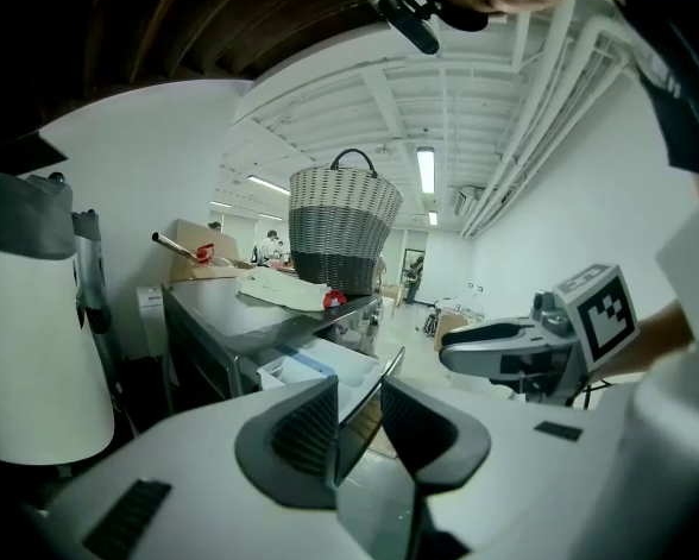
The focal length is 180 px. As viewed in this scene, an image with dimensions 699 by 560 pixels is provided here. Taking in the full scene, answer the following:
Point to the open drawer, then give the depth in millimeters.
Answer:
[317, 367], 273 millimeters

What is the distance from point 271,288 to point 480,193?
3515 millimetres

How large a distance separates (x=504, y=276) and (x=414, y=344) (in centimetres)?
173.9

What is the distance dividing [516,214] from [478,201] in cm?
76.8

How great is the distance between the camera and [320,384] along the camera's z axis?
92 millimetres

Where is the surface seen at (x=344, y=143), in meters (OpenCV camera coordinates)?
(-0.094, -2.003, 2.285)

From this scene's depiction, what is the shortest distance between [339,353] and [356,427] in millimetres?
174

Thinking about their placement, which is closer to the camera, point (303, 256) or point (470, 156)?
point (303, 256)

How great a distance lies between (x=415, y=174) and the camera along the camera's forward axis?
2413mm

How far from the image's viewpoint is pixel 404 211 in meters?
4.260

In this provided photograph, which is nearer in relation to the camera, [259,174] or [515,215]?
[515,215]

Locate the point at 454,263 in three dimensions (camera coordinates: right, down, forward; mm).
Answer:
(2524, -419, 3923)

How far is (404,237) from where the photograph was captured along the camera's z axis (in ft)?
13.614

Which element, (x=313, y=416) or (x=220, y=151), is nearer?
(x=313, y=416)

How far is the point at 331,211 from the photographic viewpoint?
53.8 cm

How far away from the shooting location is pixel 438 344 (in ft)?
8.251

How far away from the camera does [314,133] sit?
211.1cm

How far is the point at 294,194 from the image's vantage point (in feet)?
1.911
